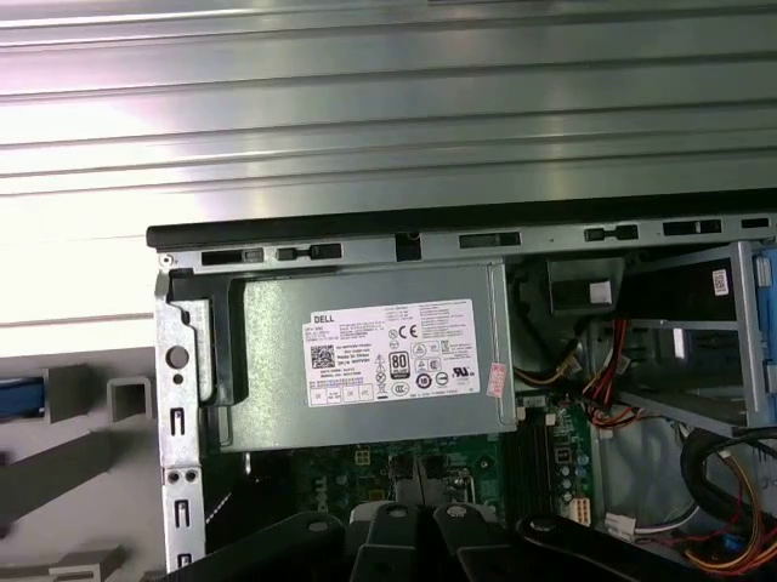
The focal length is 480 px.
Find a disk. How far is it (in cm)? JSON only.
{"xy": [18, 398], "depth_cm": 30.2}
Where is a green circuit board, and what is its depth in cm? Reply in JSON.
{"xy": [344, 478], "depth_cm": 34.4}
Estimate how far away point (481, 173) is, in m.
0.38
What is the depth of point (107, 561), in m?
0.34
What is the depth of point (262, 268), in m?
0.21
